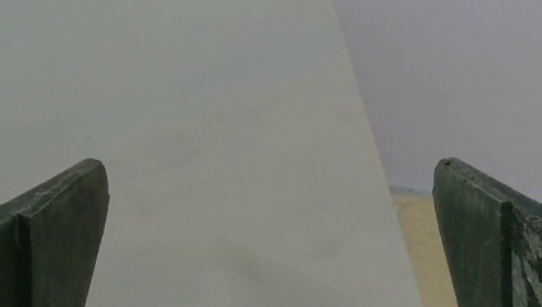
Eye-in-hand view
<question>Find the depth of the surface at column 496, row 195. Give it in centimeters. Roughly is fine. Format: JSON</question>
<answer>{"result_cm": 11}</answer>
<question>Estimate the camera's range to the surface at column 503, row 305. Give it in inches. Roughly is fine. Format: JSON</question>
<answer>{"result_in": 4}</answer>
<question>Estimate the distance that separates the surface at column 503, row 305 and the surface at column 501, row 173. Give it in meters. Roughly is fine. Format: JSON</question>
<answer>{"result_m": 0.77}</answer>
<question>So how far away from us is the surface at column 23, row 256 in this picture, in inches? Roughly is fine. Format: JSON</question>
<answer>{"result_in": 4}</answer>
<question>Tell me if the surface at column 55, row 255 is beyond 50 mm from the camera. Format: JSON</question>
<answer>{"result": true}</answer>
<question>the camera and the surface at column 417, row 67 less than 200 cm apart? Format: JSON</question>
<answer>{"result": true}</answer>
